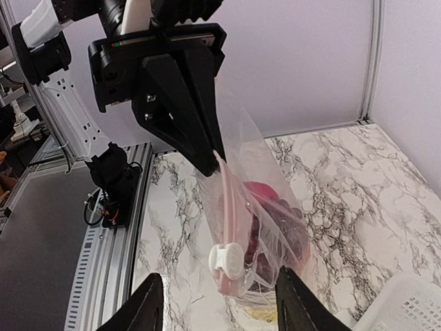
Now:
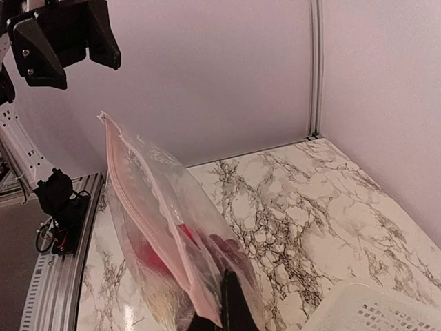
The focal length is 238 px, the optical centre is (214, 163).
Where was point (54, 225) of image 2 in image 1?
[104, 197]
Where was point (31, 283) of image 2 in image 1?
[80, 257]
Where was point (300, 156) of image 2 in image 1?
[353, 141]
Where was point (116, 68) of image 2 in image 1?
moved
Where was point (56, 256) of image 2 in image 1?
[107, 229]
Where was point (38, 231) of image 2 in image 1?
[85, 202]
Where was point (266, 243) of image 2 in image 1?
[323, 226]
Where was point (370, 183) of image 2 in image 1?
[418, 176]
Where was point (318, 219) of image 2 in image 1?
[371, 207]
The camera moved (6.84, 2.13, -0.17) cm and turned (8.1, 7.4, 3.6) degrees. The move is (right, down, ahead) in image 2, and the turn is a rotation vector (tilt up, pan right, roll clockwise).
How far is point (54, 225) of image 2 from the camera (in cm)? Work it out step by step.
In image 1: (104, 197)
Lens distortion: too large to triangulate
Depth ≈ 49.0 cm
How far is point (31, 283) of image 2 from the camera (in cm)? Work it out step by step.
In image 1: (80, 257)
Lens distortion: too large to triangulate
Depth ≈ 36.8 cm
